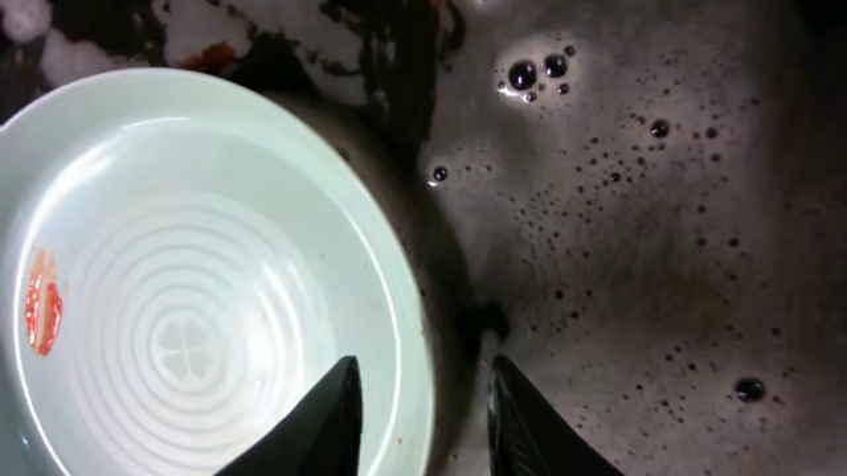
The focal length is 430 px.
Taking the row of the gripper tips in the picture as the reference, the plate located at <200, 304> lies above it.
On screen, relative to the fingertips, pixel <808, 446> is lower.
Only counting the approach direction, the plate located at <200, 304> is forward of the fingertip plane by 0.051 m.
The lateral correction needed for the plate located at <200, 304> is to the left.
